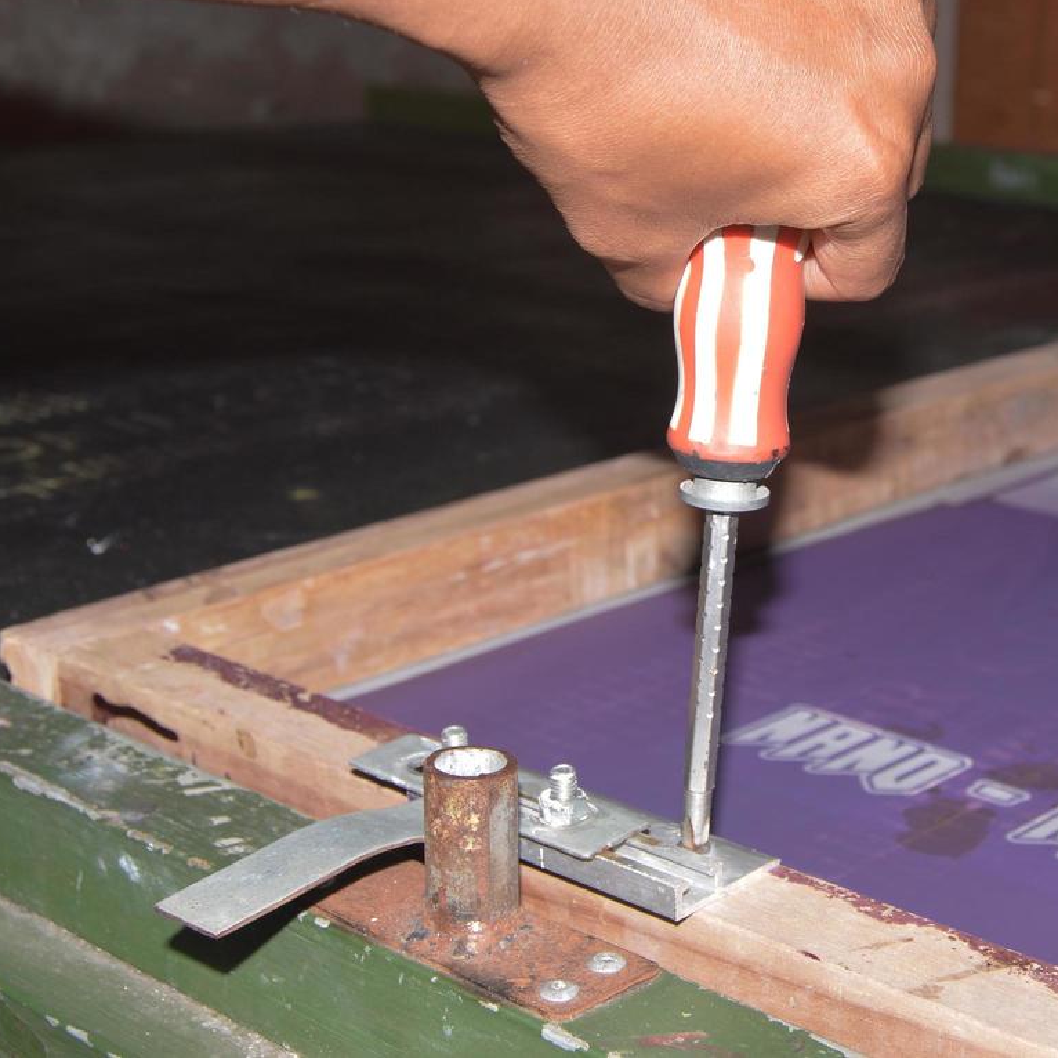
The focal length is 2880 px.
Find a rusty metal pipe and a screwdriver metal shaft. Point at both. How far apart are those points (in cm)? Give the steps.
Rusty metal pipe: pixel (470, 843), depth: about 52.8 cm
Screwdriver metal shaft: pixel (709, 676), depth: about 56.4 cm
Gap across the image: about 5.1 cm
Depth gap = 56.4 - 52.8 = 3.6 cm
Distance = sqrt(gap across the image^2 + depth gap^2) = sqrt(5.1^2 + 3.6^2) = 6.2 cm
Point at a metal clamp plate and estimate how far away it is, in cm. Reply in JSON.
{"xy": [597, 841], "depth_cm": 56.5}
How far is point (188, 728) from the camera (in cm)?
65.8
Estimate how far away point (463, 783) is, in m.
0.52
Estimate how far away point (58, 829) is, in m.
0.58
